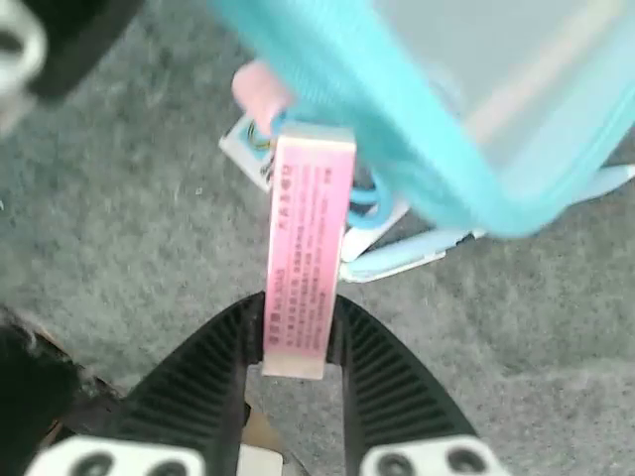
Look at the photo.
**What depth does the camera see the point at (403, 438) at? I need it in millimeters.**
~82 mm

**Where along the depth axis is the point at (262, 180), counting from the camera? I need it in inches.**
~7.9 in

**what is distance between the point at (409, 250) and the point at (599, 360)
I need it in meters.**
~0.127 m

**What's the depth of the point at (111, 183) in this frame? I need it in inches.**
~8.0 in

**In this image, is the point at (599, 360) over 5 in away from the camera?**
yep

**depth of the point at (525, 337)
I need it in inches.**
~9.2 in

